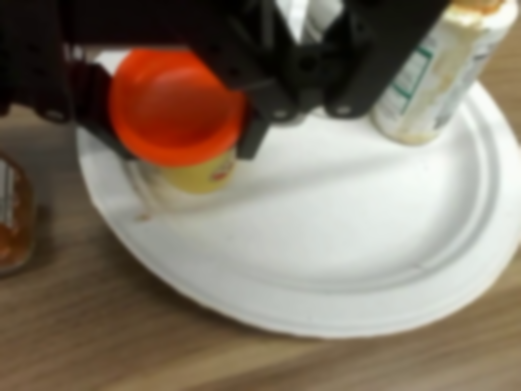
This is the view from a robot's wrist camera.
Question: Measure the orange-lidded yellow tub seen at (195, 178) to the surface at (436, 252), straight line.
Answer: 10.8cm

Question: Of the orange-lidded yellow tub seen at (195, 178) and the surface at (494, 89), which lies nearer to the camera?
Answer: the orange-lidded yellow tub seen at (195, 178)

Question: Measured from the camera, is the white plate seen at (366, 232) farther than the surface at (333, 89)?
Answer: yes

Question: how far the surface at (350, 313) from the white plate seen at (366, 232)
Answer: 5.0cm

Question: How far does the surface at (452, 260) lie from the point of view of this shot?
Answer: 16.2cm

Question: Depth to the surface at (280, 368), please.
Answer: 15.0cm

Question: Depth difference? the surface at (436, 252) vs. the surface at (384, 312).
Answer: 2.5cm

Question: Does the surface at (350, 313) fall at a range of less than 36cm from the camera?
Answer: yes

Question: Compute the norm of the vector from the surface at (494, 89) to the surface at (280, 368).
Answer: 22.7cm

